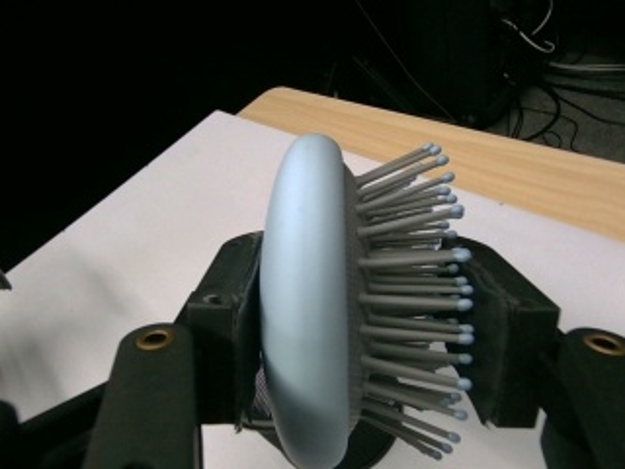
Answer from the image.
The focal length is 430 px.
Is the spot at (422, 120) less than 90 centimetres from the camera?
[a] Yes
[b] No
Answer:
a
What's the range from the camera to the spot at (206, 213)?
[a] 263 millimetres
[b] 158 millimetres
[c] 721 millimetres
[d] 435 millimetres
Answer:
d
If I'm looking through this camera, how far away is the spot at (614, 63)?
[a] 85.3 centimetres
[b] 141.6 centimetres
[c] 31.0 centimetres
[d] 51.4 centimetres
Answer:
b
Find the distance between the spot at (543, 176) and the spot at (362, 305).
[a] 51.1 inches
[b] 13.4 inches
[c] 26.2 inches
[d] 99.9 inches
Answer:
b
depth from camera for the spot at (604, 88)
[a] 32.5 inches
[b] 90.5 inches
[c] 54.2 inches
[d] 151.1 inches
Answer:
c
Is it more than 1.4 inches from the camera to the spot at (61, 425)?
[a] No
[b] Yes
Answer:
b
